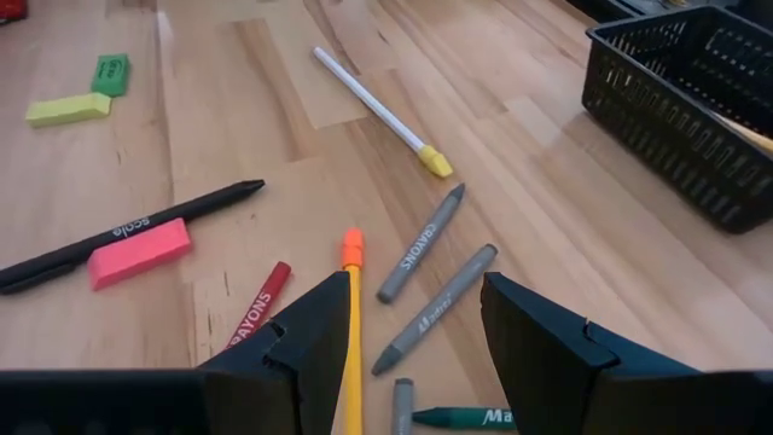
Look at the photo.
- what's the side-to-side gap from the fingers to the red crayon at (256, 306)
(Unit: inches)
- About 2.8 in to the left.
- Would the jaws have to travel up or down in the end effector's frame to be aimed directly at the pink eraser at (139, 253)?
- Move the gripper down.
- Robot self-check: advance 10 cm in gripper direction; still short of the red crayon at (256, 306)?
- no
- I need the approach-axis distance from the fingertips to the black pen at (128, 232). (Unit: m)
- About 0.092 m.
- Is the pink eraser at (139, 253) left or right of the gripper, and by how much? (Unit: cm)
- It's 13.5 cm to the left.
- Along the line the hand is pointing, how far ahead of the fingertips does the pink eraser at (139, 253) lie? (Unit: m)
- Around 0.083 m forward.
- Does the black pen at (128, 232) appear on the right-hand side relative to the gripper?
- no
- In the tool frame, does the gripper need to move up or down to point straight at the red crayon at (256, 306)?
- It's down in the gripper's frame.
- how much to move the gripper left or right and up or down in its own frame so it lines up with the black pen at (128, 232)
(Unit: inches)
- The gripper should go 5.7 in to the left and 0.9 in down.
